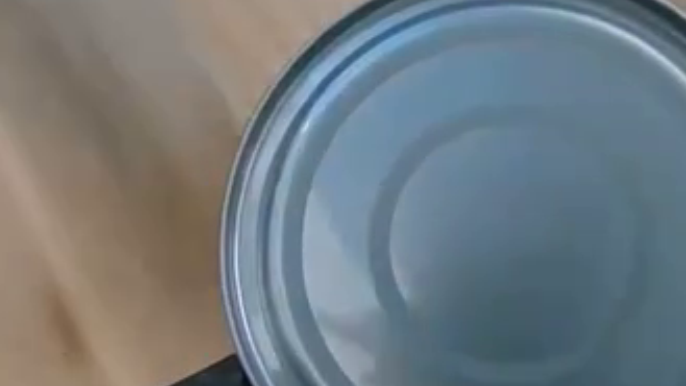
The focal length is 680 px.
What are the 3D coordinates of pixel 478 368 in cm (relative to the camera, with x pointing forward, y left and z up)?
(9.6, -2.0, -2.6)

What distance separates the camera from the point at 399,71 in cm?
10.5

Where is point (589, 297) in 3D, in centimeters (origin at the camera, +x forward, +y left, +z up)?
(9.4, -3.6, -1.5)

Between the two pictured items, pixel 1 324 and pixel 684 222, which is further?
pixel 1 324

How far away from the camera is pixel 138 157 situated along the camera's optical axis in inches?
7.76

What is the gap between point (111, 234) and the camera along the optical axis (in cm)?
19.4

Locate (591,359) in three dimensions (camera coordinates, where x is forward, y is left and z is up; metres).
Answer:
(0.092, -0.036, -0.024)

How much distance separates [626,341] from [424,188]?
37mm

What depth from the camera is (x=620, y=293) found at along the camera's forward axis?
0.093m

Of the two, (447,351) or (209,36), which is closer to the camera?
(447,351)

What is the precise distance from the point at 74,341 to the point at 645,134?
0.514 ft

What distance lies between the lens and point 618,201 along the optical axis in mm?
95

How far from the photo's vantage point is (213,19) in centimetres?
20.1

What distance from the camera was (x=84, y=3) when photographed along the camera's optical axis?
0.210 meters

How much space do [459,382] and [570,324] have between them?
18 millimetres

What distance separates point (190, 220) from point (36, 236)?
0.043 metres

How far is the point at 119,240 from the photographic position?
0.634 feet

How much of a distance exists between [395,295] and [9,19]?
164 mm

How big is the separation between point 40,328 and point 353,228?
12.5 cm

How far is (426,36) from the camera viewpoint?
0.342 feet
